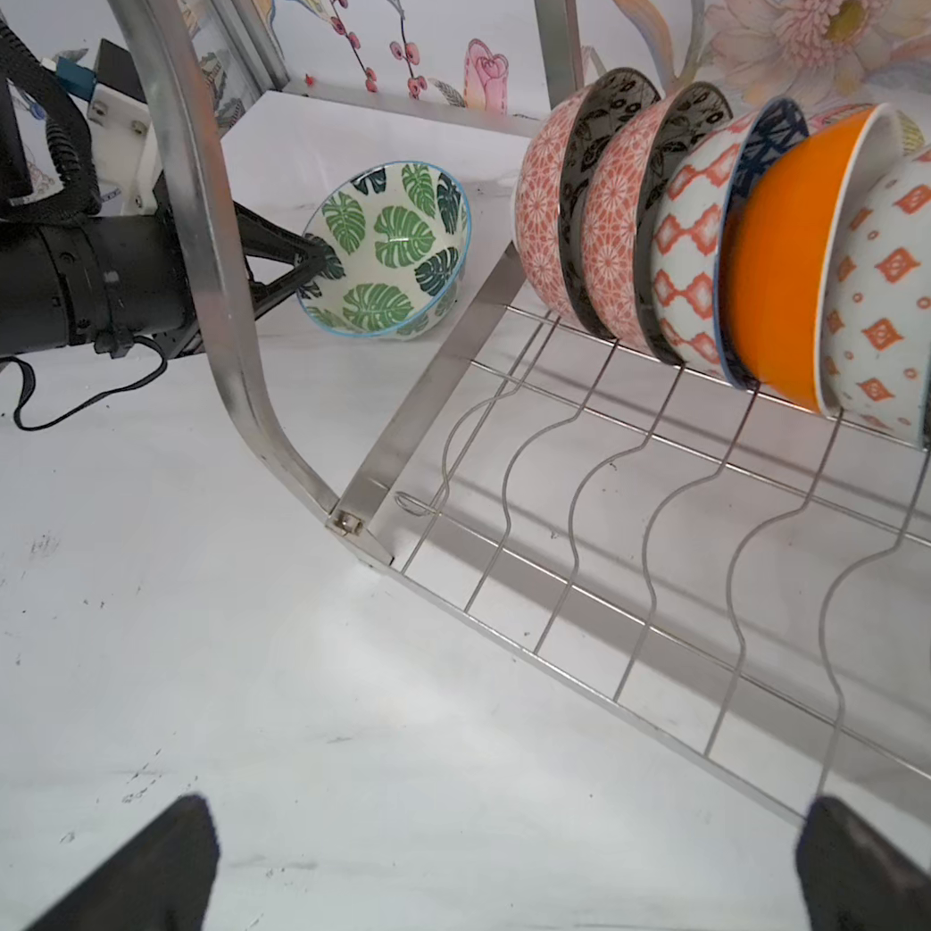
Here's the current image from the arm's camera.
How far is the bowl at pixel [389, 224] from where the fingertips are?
Approximately 0.405 metres.
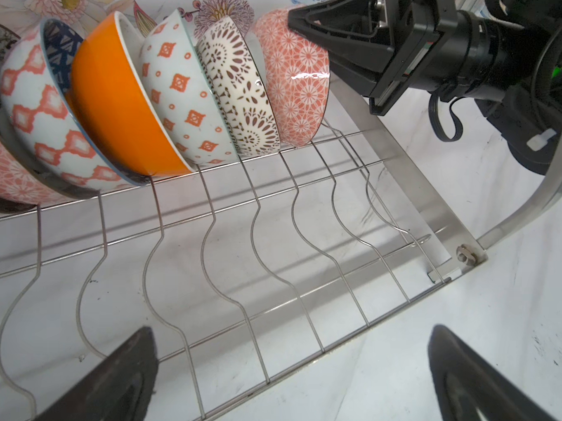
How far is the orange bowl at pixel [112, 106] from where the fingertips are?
Approximately 0.158 metres.
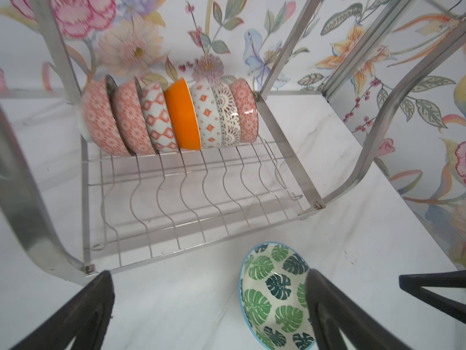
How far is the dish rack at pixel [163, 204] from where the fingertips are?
Approximately 0.255 metres.
